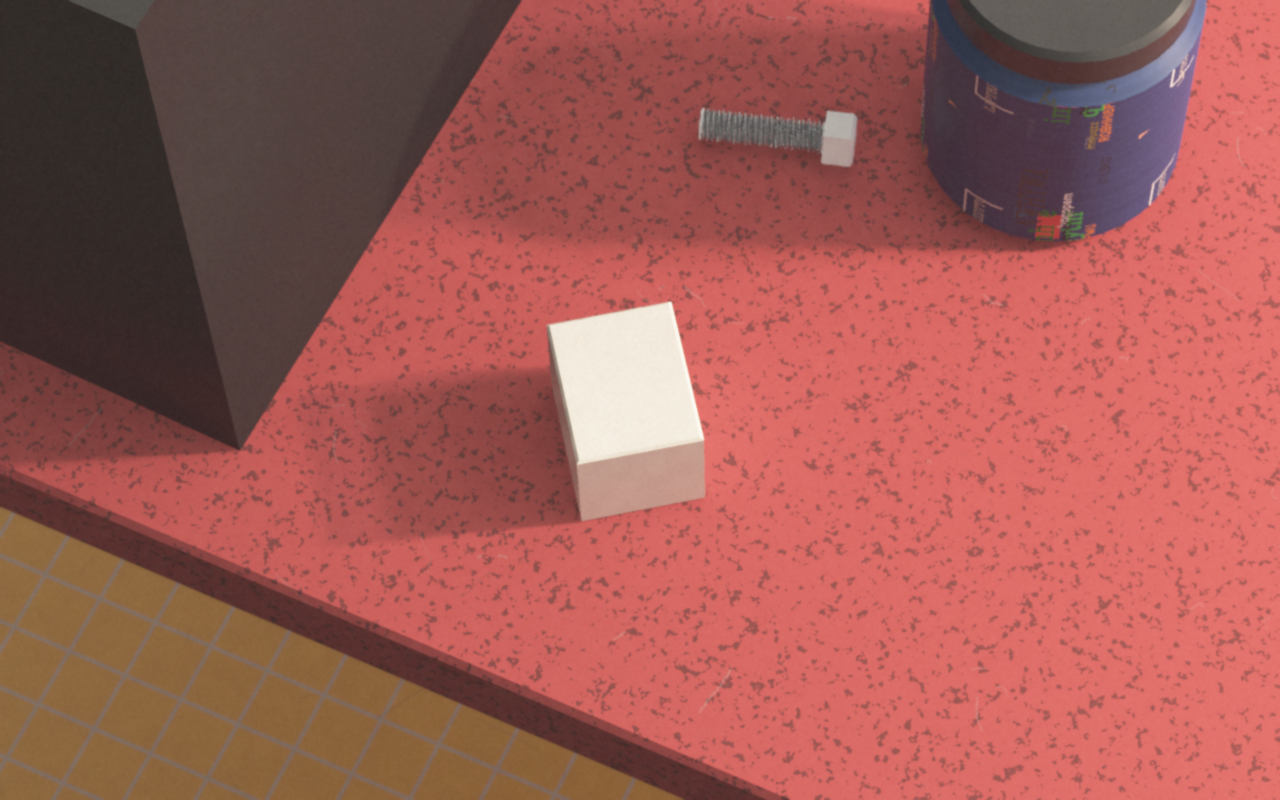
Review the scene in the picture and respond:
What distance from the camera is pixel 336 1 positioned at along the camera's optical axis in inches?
41.07

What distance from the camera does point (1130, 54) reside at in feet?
3.484

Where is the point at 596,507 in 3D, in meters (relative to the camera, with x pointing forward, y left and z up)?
(1.100, 0.012, -0.031)

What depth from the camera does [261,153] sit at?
3.404ft

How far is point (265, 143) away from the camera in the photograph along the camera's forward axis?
3.403 ft

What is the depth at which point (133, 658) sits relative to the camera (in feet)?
6.211

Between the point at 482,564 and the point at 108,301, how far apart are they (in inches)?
5.10

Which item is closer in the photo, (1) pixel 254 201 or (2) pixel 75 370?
(1) pixel 254 201

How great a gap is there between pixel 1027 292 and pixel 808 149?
0.079 metres

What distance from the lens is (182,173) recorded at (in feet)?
3.252

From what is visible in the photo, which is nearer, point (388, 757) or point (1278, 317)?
point (1278, 317)

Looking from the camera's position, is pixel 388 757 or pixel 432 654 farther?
pixel 388 757

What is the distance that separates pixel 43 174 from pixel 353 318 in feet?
0.467

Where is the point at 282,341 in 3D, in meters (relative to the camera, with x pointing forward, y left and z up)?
(1.115, 0.103, 0.017)

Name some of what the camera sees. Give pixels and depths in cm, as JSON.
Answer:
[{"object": "bolt", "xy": [782, 133], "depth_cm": 115.4}]

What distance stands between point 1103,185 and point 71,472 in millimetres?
309

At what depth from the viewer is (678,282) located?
1143 millimetres

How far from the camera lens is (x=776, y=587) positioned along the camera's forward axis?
1.095 m
